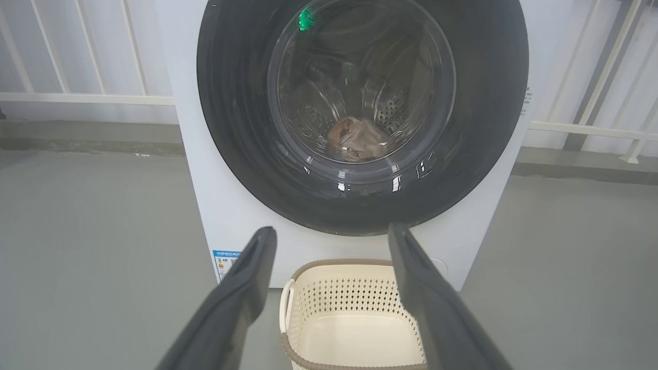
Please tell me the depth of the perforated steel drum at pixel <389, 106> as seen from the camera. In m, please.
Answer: 0.501 m
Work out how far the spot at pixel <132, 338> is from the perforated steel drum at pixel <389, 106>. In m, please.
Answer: 0.659 m
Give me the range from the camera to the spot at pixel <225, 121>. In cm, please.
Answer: 41.9 cm
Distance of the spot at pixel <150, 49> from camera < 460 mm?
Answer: no
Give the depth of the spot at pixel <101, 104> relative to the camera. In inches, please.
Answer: 49.2 in
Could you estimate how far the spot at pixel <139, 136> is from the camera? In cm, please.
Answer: 121.0 cm
